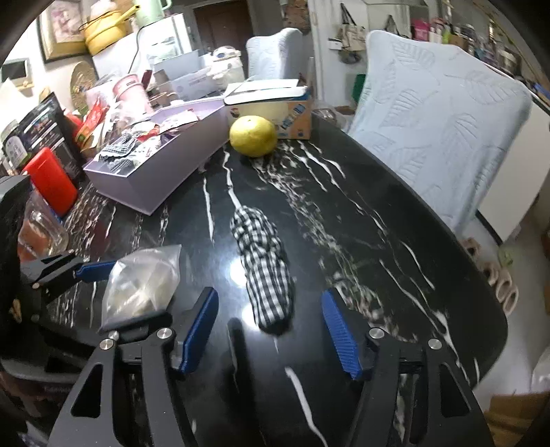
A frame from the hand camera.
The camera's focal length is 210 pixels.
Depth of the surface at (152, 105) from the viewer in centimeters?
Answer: 44.8 cm.
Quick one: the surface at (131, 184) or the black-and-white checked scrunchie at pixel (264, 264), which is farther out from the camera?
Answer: The surface at (131, 184).
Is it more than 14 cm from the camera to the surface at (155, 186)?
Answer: Yes.
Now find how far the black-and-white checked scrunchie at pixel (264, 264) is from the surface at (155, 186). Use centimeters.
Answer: 17.0 cm.
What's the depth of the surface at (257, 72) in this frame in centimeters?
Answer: 65.1 cm.
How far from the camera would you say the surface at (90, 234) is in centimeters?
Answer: 22.4 cm.
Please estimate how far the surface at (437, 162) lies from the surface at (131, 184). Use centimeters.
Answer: 50.2 cm.
